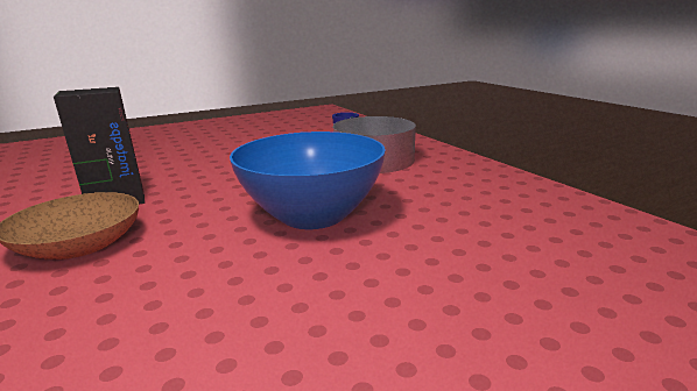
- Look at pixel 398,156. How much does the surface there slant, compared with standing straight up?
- about 1 deg
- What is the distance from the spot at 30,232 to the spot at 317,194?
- about 12 inches
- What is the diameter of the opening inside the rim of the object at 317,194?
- about 6 inches
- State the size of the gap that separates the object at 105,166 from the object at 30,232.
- about 1 inch
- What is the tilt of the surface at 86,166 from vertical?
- about 0 deg
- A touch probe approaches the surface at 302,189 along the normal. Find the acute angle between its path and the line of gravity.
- about 75 deg
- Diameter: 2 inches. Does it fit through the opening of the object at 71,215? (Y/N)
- Y
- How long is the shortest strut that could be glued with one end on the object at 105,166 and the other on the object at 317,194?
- about 5 inches
